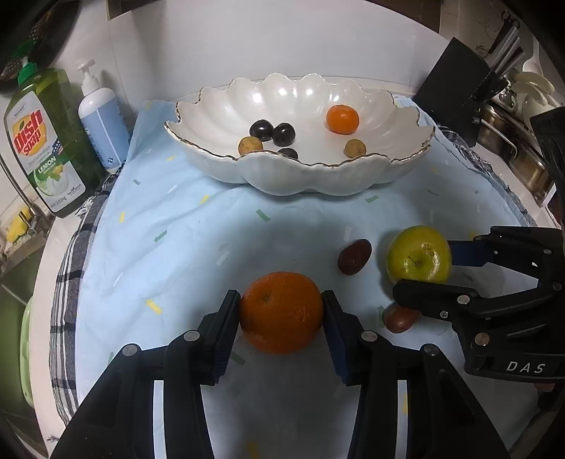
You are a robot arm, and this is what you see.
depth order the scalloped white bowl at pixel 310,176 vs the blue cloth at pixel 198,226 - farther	blue cloth
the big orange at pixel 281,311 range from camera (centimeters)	10
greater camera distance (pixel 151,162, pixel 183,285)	pixel 151,162
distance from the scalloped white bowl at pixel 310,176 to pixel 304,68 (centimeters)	30
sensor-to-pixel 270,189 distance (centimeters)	15
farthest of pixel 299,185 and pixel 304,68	pixel 304,68
